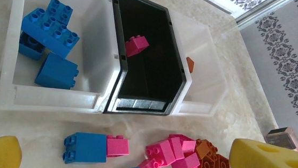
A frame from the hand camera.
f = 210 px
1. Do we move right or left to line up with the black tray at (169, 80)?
right
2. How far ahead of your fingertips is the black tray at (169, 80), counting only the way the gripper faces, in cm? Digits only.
23
